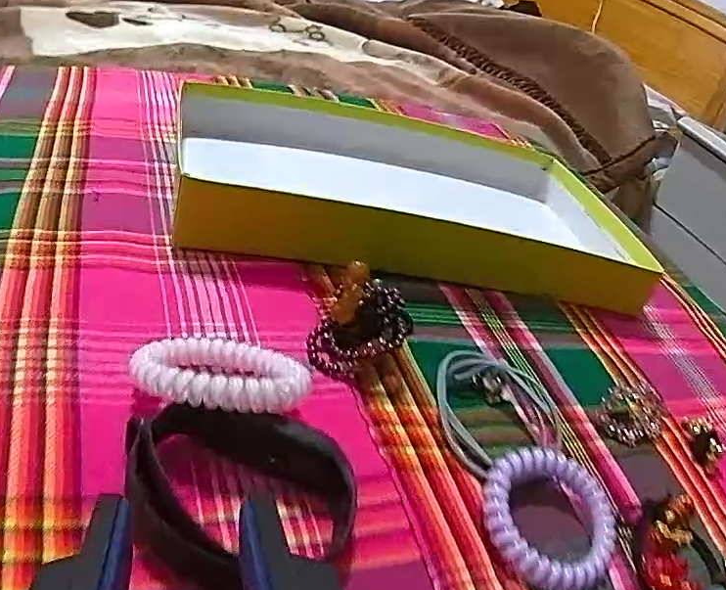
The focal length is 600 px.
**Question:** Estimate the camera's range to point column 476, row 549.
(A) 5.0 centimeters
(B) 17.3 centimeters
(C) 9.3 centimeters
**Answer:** B

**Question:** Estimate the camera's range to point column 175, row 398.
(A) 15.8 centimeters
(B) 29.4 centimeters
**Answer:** A

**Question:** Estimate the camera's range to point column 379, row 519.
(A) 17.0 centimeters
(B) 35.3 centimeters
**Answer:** A

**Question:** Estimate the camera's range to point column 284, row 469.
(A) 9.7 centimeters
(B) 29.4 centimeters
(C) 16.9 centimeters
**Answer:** C

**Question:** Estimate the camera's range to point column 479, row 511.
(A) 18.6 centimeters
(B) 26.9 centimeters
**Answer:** A

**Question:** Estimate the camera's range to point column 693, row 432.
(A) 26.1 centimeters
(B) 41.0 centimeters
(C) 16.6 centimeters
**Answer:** A

